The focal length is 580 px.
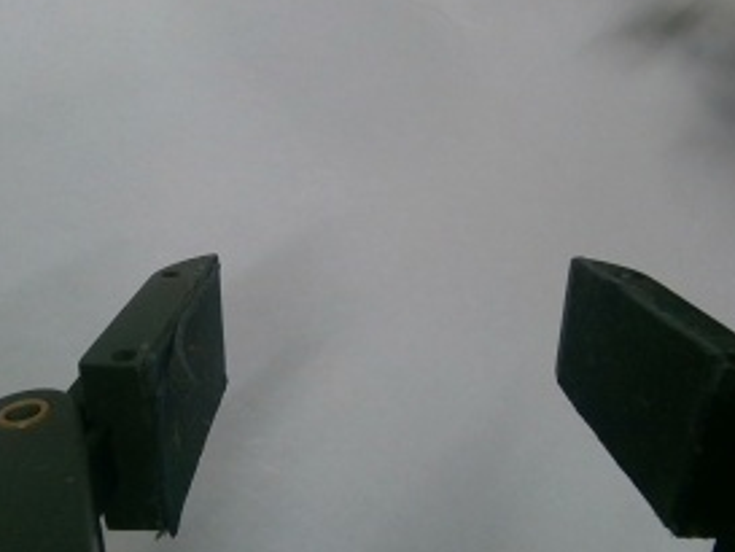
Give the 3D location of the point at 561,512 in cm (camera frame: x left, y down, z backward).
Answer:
(-5.6, 6.9, -17.1)

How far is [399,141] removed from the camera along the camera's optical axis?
21.4cm

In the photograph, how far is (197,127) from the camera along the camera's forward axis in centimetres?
17.9

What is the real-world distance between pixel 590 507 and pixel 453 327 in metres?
0.067

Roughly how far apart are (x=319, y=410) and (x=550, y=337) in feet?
0.291

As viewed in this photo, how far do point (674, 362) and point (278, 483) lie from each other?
9.6 centimetres

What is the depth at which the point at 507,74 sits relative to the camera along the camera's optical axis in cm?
26.2

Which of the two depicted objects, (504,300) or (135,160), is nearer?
(135,160)

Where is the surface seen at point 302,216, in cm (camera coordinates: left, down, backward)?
(2.0, -1.8, -18.1)

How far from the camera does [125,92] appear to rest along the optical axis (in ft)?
0.572

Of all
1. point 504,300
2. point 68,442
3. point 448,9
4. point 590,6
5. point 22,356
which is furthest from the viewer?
point 590,6

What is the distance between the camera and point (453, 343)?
0.182m

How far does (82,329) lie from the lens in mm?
137

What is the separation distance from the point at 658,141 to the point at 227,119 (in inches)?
8.21

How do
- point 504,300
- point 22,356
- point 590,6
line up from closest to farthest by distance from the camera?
1. point 22,356
2. point 504,300
3. point 590,6

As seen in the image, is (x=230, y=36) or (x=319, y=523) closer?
(x=319, y=523)

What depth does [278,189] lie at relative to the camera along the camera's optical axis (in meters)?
0.181

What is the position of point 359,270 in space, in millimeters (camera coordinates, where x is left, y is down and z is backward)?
(3, -2, -180)

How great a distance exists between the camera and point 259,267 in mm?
166

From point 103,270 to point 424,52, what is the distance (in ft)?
0.531

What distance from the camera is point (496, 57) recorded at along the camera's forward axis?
0.264 m

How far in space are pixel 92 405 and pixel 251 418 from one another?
79 millimetres

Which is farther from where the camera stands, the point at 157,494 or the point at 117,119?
the point at 117,119
